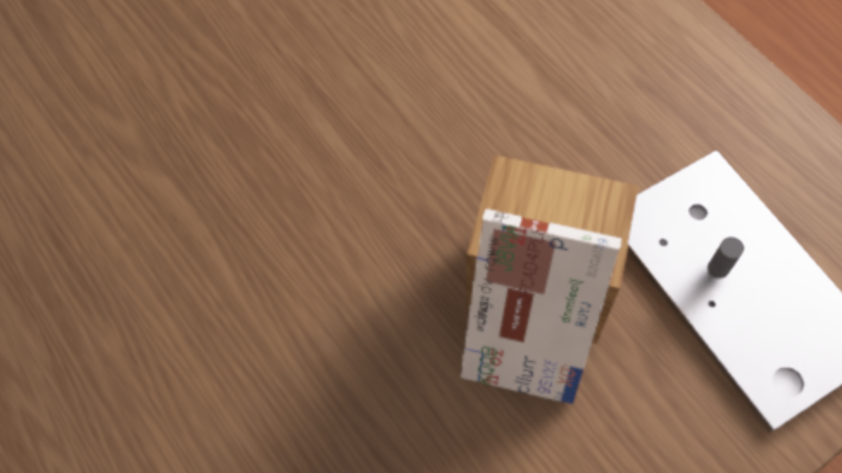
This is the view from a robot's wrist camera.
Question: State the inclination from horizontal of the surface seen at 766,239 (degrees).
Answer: 0

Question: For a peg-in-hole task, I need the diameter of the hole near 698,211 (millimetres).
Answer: 15

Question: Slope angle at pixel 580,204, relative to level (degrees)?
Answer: 0

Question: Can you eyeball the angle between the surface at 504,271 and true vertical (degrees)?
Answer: 24

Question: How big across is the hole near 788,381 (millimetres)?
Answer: 21

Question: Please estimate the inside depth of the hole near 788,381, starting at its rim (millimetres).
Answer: 4

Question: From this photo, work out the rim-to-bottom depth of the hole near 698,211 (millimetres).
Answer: 6

